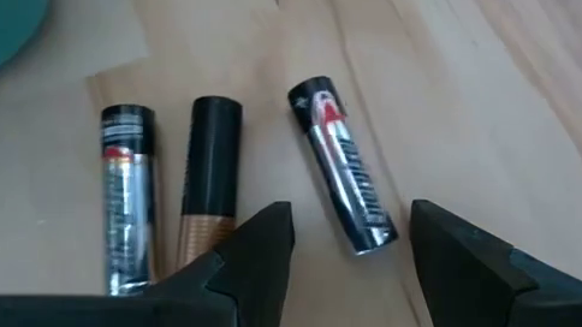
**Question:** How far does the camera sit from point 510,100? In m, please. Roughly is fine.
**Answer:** 0.12

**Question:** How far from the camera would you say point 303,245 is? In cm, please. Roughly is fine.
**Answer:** 11

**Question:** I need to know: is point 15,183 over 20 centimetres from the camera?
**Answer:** no

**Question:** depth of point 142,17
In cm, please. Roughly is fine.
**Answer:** 12

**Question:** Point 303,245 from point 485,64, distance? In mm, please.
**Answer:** 82

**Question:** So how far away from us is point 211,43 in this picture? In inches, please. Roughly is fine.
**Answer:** 5

